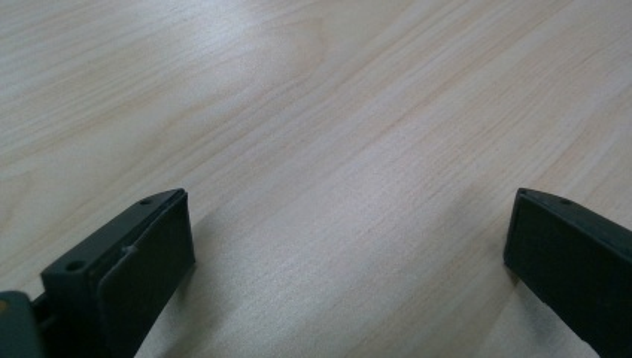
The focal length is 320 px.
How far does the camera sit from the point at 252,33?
0.471 feet

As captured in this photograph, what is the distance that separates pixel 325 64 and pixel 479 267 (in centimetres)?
9.6

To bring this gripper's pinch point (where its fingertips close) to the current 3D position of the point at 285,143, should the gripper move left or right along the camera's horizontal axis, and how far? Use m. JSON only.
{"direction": "left", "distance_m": 0.021}

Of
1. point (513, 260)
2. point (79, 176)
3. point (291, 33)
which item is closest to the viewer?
point (513, 260)

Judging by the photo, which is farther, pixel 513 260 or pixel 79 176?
pixel 79 176

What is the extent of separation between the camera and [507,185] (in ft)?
0.368

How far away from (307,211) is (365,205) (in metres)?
0.020

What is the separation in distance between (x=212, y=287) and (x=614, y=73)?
6.95 inches

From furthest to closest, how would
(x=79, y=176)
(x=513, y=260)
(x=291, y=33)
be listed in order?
(x=291, y=33)
(x=79, y=176)
(x=513, y=260)

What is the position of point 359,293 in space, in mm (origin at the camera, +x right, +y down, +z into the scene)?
(13, 34, 97)

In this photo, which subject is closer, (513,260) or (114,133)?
(513,260)

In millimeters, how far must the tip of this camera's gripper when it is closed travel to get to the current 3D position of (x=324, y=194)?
8

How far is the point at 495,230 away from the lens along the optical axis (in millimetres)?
105

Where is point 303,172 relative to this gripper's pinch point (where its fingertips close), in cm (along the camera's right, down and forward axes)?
(-1.4, -1.0, 0.1)

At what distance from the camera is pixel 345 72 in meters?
0.134

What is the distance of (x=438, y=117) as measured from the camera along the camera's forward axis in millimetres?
124

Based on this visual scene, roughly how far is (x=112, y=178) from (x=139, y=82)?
0.142 feet

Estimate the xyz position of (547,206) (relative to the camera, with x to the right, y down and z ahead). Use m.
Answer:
(0.054, 0.006, 0.075)

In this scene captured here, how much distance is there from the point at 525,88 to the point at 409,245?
0.084m

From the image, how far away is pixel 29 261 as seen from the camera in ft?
0.327

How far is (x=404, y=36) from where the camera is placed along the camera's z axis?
143 millimetres

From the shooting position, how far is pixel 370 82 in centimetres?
13.2

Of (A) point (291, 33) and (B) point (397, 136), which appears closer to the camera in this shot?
(B) point (397, 136)

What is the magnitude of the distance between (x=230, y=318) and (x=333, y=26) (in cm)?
12.6

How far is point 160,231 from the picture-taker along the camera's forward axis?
0.229 feet

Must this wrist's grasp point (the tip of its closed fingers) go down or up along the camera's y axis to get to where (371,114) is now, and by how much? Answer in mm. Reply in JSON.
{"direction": "up", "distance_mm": 33}

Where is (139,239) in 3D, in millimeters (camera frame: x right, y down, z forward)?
(-34, 12, 63)
